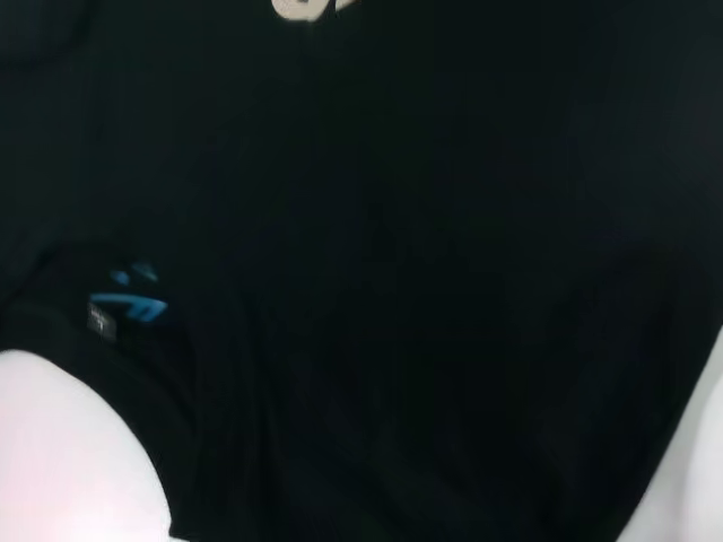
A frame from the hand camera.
Q1. From the camera's point of view, is the spot at (125, 302) or the black shirt at (394, 283) farther away?
A1. I'd go with the spot at (125, 302).

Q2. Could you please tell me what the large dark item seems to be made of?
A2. Soft fabric

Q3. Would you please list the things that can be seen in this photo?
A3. There is a black garment with blue markings and a small greyish tag, a pale shape at the top edge, and a white surface behind it.

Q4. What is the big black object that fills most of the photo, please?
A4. It appears to be a black garment, probably a shirt.

Q5. What's the camera's distance to point (419, 202)?
A5. Around 254 millimeters.

